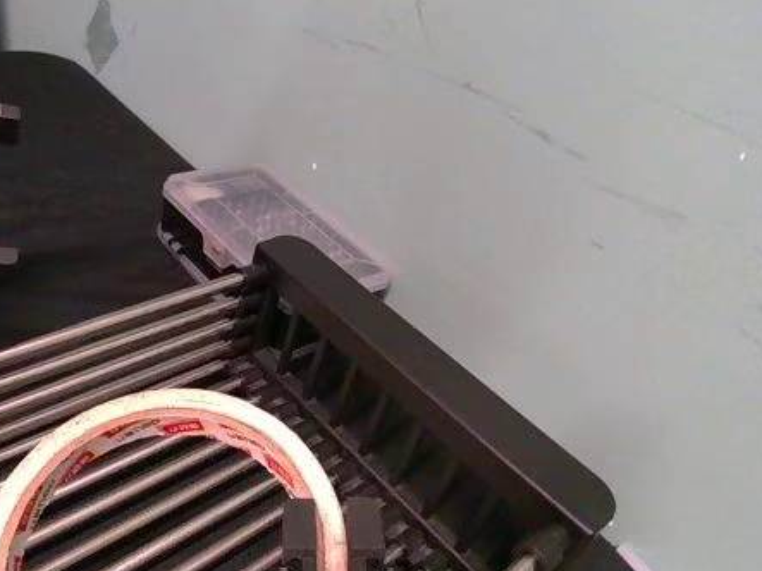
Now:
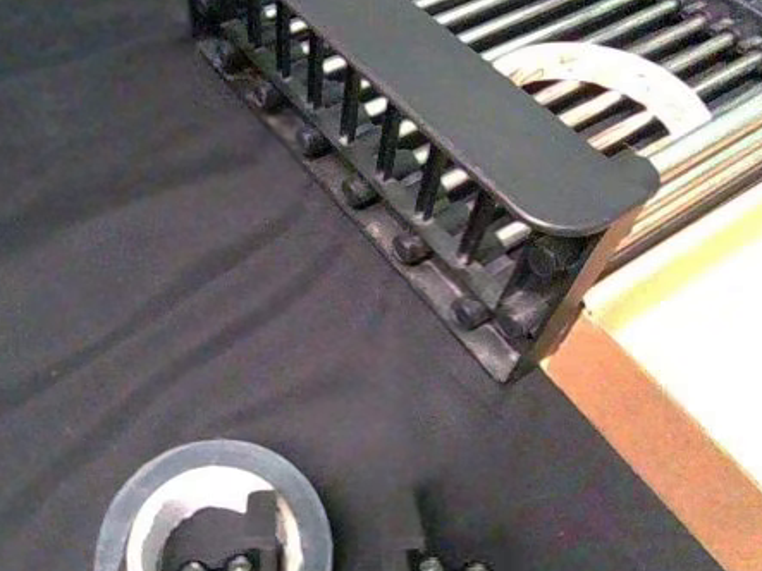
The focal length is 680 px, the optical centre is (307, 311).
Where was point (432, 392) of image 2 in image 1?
out of view
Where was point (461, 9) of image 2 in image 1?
[121, 494]
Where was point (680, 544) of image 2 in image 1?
out of view
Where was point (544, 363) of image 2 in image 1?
out of view
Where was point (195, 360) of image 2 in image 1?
out of view
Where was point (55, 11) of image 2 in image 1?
out of view
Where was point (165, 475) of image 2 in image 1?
out of view
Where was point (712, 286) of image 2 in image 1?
out of view
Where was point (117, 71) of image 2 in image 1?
out of view
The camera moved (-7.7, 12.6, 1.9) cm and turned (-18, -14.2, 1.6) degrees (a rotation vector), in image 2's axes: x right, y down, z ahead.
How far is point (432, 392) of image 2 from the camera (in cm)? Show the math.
Same point in image 1: out of view, so can't triangulate
Estimated depth ≈ 22.2 cm
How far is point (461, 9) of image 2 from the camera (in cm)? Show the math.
Same point in image 1: (121, 494)
Lens distortion: small
With the camera's turn undone = (121, 494) rotated by (18, 14.2, -1.6) degrees = (300, 275)
Shift in y = 275 - 9 = 266 px
Pixels from centre = 275 - 311 = -36 px
Depth = (focal length × move down - pixels from centre × move ahead) / shift = (680 × 12.6 - (-36) × 1.9) / 266 = (8568 - (-68.4)) / 266 = 8636.4 / 266 = 32.5 cm
